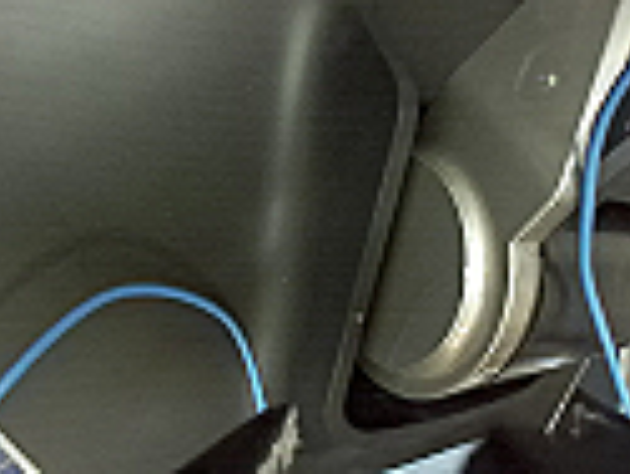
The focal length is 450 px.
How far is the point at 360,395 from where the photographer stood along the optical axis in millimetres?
256

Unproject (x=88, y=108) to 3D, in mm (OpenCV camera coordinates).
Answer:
(-79, -45, 164)

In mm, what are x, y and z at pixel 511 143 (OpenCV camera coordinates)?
(71, -34, 160)

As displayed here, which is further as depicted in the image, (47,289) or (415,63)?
(415,63)

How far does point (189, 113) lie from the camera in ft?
0.595

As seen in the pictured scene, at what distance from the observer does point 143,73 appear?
6.74 inches

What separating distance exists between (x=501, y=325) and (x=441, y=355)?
0.028m

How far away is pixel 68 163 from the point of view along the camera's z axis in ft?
0.539

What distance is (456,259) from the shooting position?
171mm

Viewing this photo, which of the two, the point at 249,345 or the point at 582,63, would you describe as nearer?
the point at 582,63

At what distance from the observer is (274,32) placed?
0.192m

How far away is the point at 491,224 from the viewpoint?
164 millimetres

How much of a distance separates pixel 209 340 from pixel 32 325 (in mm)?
65

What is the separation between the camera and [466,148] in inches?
6.90

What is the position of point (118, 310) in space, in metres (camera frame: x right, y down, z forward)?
(-0.075, 0.028, 0.177)

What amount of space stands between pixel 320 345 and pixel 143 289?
3.28 inches

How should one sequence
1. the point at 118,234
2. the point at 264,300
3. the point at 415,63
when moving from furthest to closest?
the point at 415,63 > the point at 264,300 > the point at 118,234

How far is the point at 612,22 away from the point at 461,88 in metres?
0.055

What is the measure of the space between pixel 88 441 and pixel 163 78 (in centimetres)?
14.4

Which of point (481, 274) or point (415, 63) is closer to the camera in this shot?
point (481, 274)

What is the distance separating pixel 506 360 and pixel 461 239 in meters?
0.053

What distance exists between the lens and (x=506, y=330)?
0.534 ft

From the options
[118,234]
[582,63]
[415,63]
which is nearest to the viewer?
[582,63]
